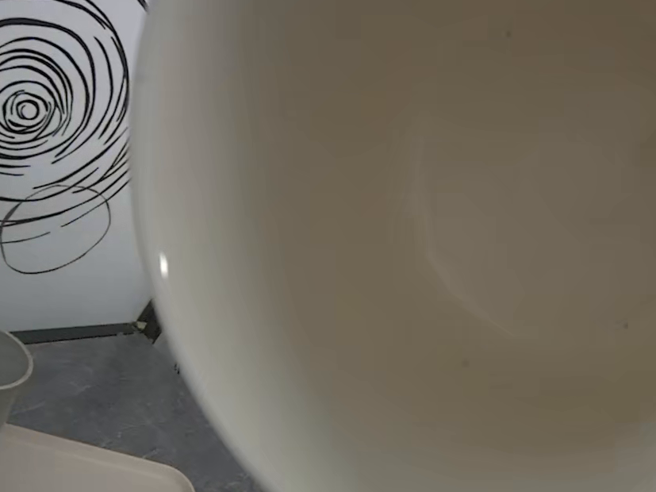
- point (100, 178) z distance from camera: 66 cm
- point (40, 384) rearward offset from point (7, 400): 18 cm
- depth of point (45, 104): 56 cm
